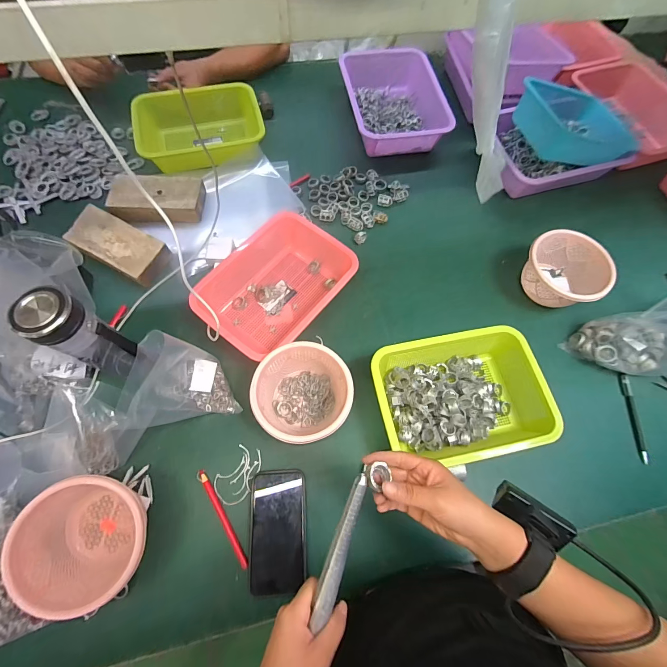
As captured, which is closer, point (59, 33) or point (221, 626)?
point (59, 33)

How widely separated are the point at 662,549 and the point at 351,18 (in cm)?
168.2

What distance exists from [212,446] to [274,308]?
262mm

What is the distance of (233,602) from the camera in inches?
17.44

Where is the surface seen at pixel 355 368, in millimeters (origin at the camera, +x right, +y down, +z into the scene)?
(39, 63, 593)

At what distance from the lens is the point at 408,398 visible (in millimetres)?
539

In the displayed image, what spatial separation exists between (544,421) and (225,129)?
902mm

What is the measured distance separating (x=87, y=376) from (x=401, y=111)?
34.99 inches

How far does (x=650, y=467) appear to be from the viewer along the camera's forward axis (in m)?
0.53

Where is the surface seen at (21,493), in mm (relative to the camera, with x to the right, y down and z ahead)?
(-432, 221, 456)

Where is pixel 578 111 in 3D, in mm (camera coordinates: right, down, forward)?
(559, -505, 751)

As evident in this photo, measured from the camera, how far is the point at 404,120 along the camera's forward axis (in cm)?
80.0

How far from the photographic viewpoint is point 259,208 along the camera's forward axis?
28.03 inches

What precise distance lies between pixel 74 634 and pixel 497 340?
2.385 feet

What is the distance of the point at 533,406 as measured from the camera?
0.53 meters

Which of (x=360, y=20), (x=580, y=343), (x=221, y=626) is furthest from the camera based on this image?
(x=580, y=343)

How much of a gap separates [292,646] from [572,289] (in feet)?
2.44

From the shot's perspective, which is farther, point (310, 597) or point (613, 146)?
point (613, 146)

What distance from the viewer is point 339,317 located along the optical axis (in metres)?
0.63

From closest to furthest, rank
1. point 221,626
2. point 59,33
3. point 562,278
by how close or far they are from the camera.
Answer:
point 59,33
point 221,626
point 562,278

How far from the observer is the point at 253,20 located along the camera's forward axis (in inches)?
9.39

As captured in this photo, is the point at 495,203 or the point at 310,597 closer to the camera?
the point at 310,597

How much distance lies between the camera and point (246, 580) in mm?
455
